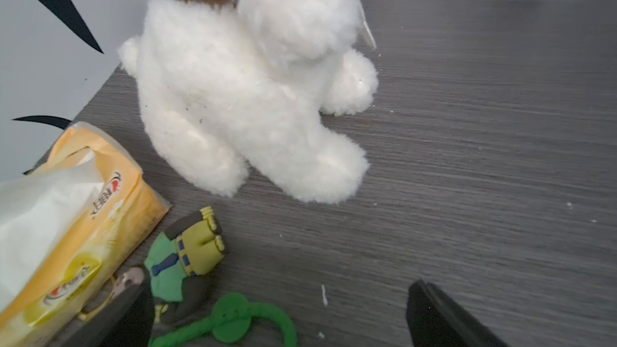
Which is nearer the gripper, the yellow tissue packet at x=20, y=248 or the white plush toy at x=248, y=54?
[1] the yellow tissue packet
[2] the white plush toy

2

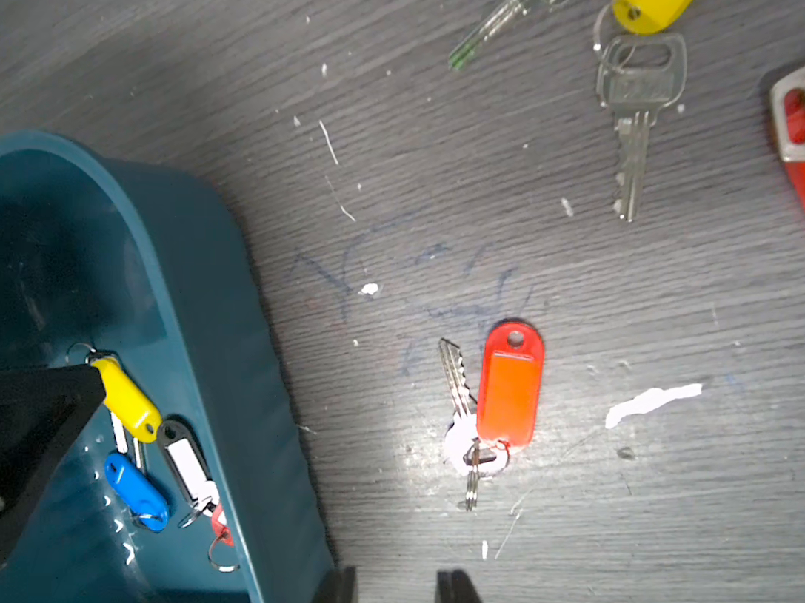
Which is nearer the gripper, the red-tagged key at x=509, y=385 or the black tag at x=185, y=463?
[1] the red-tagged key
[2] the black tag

1

